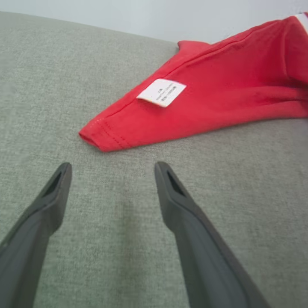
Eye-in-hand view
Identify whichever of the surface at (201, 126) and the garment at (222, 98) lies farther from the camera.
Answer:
garment at (222, 98)
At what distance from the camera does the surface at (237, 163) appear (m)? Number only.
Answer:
0.186
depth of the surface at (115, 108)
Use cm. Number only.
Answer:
16.2
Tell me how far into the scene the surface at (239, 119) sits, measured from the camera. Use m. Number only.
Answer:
0.214
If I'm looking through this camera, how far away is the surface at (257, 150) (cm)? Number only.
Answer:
20.5
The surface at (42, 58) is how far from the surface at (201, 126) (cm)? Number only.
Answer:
17.9
